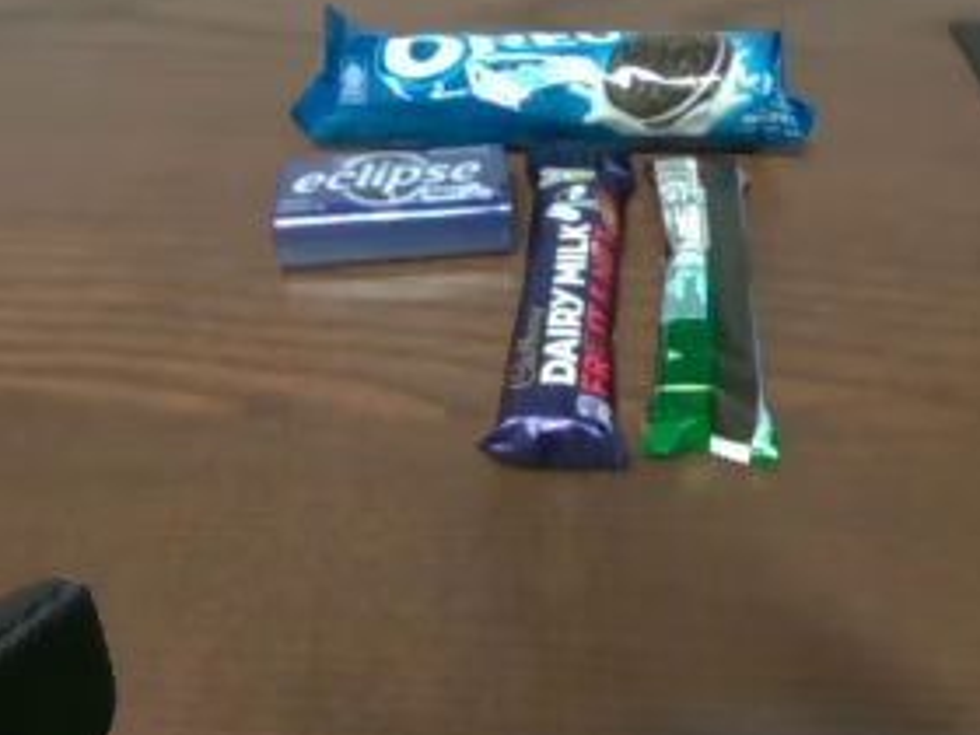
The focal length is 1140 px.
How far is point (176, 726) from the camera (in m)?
0.26
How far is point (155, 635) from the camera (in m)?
0.27
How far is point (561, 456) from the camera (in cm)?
31.2
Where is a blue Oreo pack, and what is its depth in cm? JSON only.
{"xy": [617, 89], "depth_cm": 41.0}
